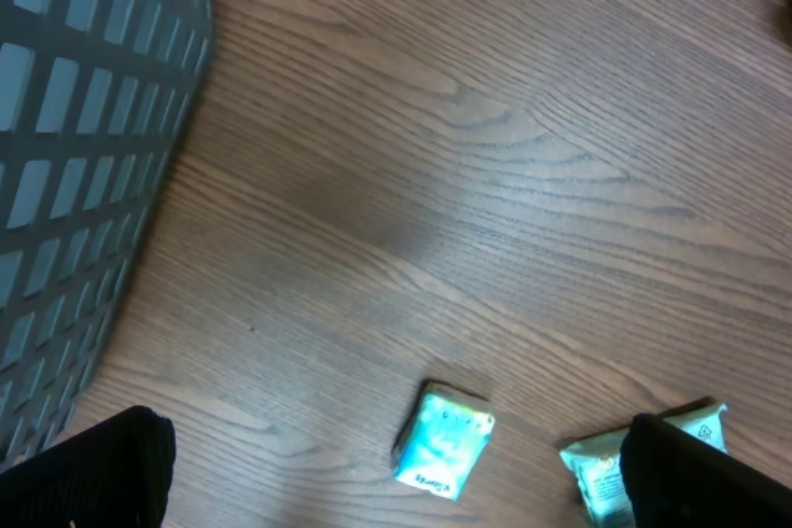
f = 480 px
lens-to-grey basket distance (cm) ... 15.8
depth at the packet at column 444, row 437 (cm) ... 33.8
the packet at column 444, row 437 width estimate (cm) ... 5.5
